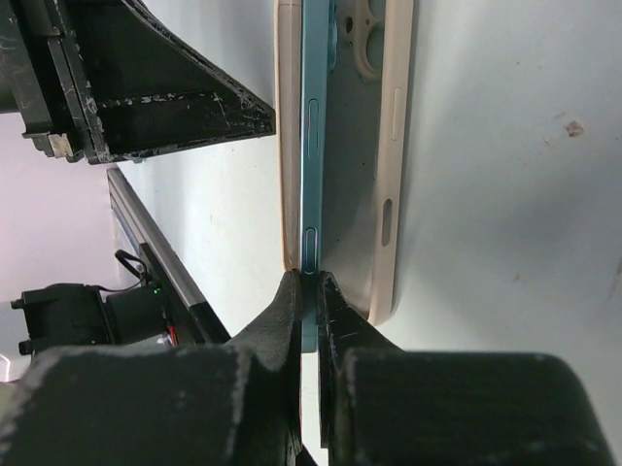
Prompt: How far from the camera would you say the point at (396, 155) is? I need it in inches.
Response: 5.8

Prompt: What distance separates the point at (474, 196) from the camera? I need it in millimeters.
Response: 125

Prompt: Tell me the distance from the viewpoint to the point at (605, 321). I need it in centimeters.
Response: 10.2

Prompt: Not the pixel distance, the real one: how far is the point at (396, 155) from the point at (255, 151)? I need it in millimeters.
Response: 114

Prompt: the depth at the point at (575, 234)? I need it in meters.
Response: 0.104

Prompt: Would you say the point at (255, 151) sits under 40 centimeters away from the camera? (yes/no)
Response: yes

